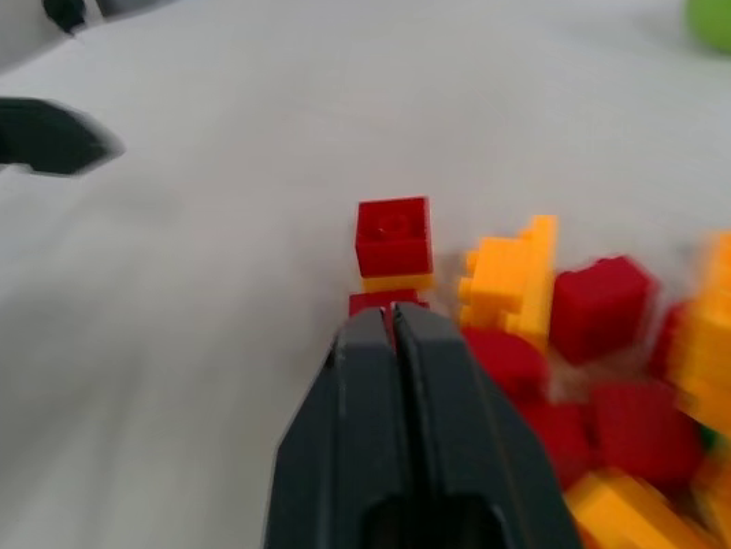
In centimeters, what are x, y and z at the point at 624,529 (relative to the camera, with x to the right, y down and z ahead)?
(6.1, 6.0, 12.6)

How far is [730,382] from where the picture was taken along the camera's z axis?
12.5 centimetres

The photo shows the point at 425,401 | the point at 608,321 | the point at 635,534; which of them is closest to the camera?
the point at 425,401

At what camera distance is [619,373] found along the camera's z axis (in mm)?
185

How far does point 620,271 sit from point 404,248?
2.91 inches

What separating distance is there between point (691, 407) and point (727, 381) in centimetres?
1.1

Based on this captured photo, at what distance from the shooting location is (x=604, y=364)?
188 mm

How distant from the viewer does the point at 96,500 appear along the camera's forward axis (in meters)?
0.174

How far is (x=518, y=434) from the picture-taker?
0.065 m

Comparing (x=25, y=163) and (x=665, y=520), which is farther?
(x=25, y=163)

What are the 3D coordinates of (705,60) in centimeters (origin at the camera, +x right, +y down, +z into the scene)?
(21.1, -13.3, 33.4)

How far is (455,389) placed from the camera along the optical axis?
68 mm

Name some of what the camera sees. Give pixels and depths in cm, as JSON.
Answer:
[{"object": "lone red brick", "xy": [393, 240], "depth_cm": 20.0}]

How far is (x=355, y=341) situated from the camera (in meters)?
0.076

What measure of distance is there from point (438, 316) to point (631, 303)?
0.119 m

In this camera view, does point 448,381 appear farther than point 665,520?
No

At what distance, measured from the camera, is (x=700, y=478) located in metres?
0.135

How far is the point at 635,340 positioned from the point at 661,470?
0.200 feet
